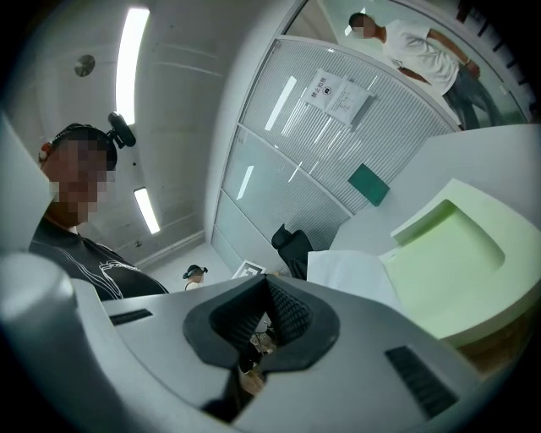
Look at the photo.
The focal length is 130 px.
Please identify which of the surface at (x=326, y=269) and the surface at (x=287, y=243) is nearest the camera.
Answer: surface at (x=326, y=269)
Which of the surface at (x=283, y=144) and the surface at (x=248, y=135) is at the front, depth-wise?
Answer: surface at (x=283, y=144)
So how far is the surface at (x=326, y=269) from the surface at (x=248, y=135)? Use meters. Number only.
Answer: 1.56
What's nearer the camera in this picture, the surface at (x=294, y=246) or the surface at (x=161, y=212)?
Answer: surface at (x=294, y=246)
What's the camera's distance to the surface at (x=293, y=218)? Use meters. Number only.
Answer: 1.40
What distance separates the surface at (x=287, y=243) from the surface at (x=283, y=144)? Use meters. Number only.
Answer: 0.98
